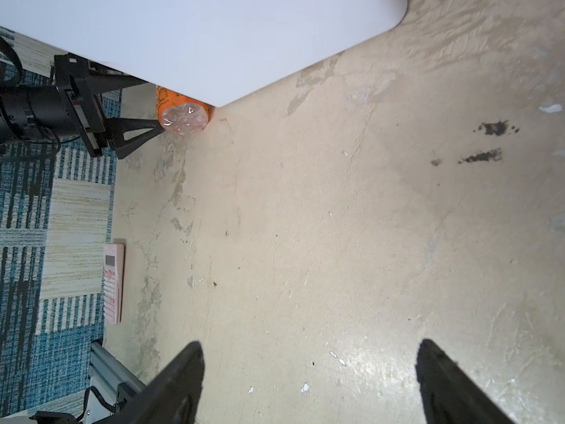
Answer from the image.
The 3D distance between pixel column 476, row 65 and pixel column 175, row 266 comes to 44 cm.
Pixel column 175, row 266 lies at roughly 44 cm from the camera.
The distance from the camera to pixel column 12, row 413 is 62 cm.
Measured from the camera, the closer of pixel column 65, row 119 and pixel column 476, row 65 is pixel column 476, row 65.
